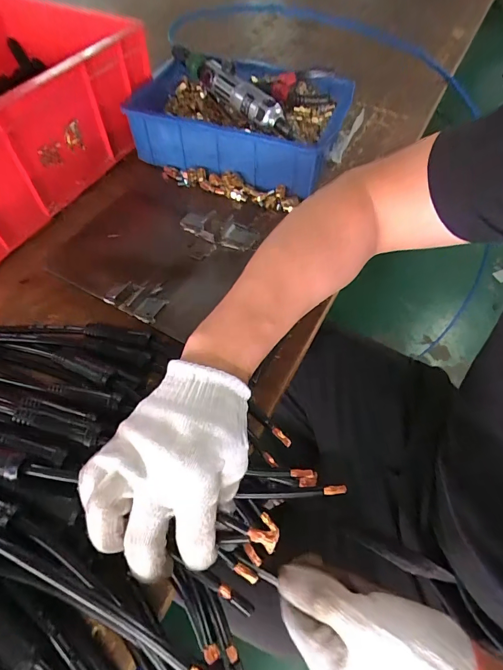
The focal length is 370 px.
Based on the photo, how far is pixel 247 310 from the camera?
0.319 m

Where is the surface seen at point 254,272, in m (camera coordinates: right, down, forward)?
(0.002, -0.057, 0.343)

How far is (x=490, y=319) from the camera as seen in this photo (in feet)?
4.329

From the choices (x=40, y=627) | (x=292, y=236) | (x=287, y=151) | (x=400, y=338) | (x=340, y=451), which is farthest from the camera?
(x=400, y=338)

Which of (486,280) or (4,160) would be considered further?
(486,280)

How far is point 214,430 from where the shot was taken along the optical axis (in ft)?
0.883

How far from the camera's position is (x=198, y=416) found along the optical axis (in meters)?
0.272

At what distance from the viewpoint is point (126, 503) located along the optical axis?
251 millimetres

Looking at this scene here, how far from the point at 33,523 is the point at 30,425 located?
0.249ft

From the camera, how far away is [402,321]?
4.160 feet

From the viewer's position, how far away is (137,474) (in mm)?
252

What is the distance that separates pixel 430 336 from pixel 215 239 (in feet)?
3.470

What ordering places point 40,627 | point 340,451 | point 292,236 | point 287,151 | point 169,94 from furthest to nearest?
point 169,94 → point 340,451 → point 287,151 → point 292,236 → point 40,627

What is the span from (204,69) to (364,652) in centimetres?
69.7

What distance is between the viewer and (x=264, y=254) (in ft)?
1.152

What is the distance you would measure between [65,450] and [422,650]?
0.278 meters

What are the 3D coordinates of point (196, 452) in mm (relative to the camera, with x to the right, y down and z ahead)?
(-37, 80, 256)

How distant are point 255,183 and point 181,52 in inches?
10.02

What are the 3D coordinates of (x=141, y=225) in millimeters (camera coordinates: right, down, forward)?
(-146, -146, 499)

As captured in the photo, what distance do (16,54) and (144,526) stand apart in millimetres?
825

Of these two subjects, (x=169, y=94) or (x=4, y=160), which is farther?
(x=169, y=94)

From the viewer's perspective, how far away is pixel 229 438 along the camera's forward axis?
10.86 inches

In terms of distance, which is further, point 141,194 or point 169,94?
point 169,94
